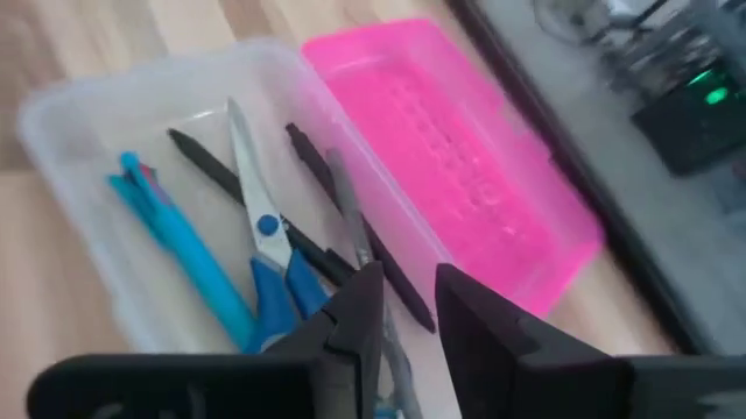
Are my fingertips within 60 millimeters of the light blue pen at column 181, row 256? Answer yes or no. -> No.
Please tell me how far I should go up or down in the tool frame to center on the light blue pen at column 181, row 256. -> 23 millimeters down.
